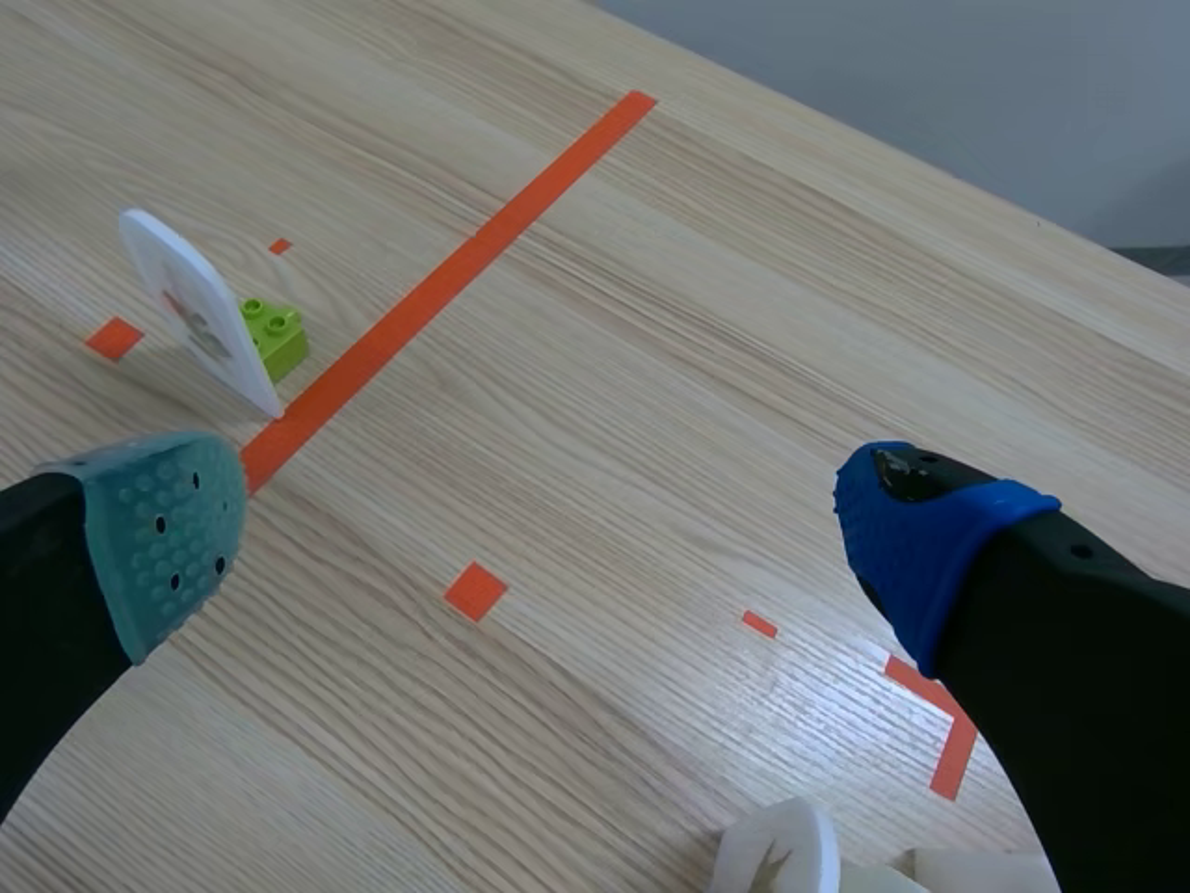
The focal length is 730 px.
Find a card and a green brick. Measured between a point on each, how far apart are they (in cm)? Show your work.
Card: pixel (196, 309), depth: about 29.0 cm
Green brick: pixel (276, 335), depth: about 33.2 cm
Difference across the image: about 1.4 cm
Depth difference = 33.2 - 29.0 = 4.2 cm
Distance = sqrt(difference across the image^2 + depth difference^2) = sqrt(1.4^2 + 4.2^2) = 4.4 cm
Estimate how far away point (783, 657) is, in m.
0.303
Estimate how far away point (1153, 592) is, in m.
0.064
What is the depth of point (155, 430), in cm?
32.3
